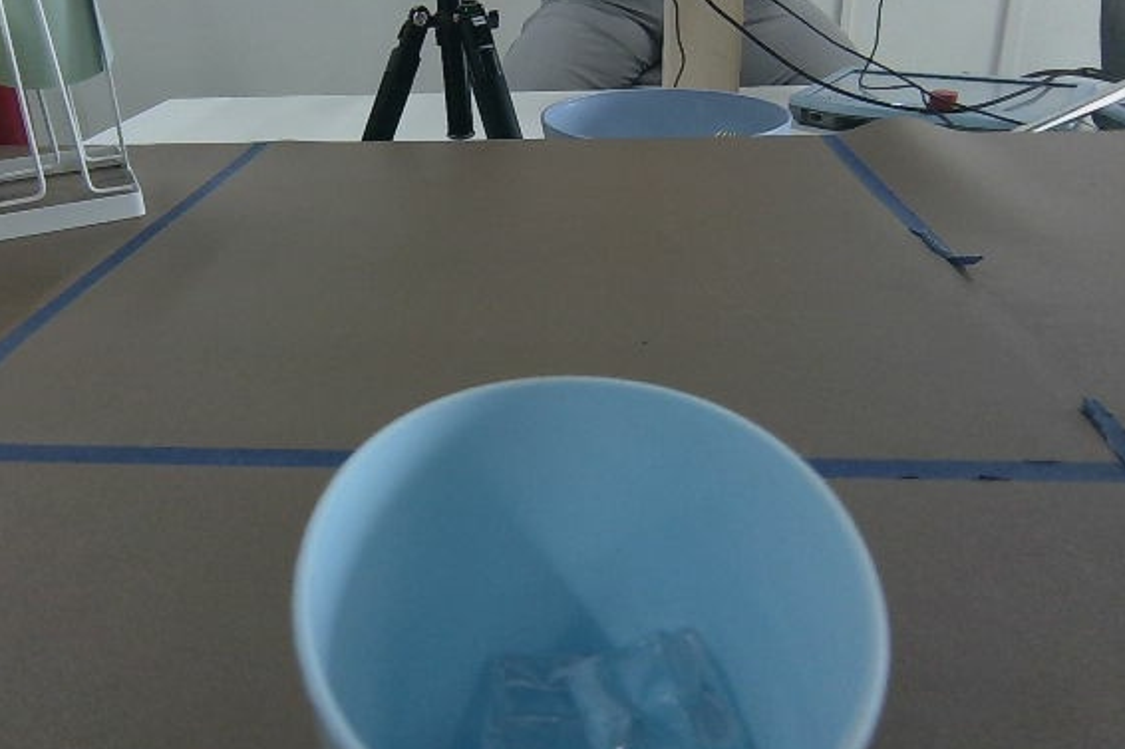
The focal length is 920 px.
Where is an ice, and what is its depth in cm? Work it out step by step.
Pixel: (615, 696)
Opposite edges: (480, 691), (730, 691)
Span in pixels = 730 − 480 = 250 px
Physical span ≈ 5.2 cm
Depth = focal length × physical span ÷ span in pixels = 920 × 5.2 ÷ 250 = 19.1 cm
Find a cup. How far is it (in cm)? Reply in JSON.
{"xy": [597, 557], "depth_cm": 19.9}
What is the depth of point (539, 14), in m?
1.547
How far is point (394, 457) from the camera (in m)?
0.182
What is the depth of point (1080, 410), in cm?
30.6
